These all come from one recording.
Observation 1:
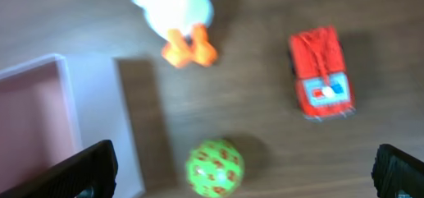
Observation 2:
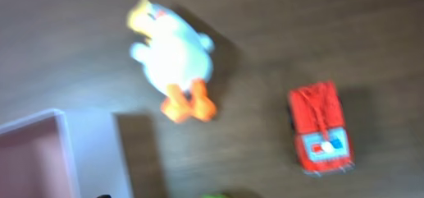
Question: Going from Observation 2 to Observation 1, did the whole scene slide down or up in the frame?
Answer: up

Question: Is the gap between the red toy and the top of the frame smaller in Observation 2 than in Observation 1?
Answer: no

